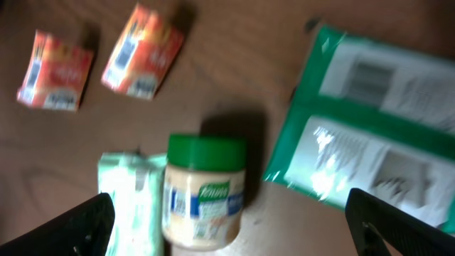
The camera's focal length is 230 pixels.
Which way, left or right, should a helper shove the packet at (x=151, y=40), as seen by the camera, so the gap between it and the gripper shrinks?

Right.

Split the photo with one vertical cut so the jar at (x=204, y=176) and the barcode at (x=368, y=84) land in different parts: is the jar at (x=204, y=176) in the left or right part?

Left.

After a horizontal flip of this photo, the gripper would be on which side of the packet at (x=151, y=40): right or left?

Left.

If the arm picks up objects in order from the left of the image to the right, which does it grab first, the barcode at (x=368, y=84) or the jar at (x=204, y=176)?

The jar.

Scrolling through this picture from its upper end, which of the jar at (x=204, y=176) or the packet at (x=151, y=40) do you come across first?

The packet.

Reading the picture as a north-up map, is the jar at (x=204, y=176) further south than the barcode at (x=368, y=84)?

Yes.

